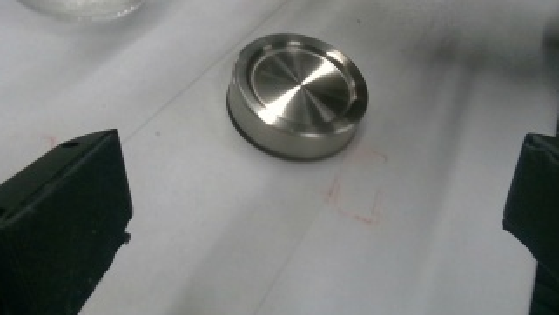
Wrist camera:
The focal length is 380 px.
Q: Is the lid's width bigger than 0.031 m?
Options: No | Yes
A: Yes
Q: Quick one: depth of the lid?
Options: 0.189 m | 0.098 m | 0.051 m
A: 0.189 m
